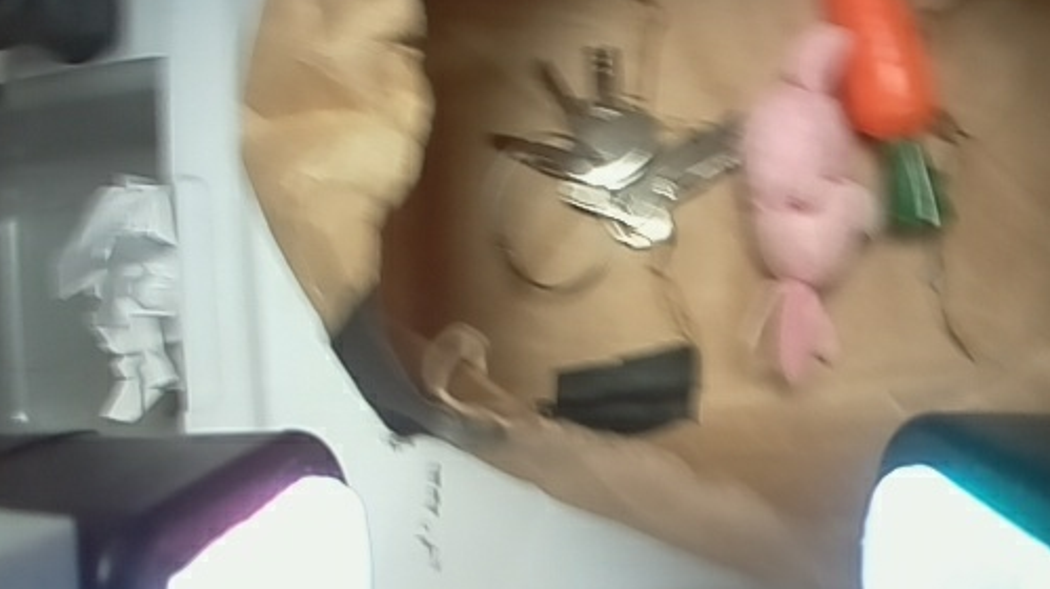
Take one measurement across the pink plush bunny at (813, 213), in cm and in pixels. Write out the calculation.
Real size ≈ 10.4 cm
Endpoints: (793, 46), (831, 357)
Size in pixels = √((831 - 793)² + (357 - 46)²) = 313 px
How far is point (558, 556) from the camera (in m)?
0.233
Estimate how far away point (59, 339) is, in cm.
27.7
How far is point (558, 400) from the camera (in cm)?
23.3
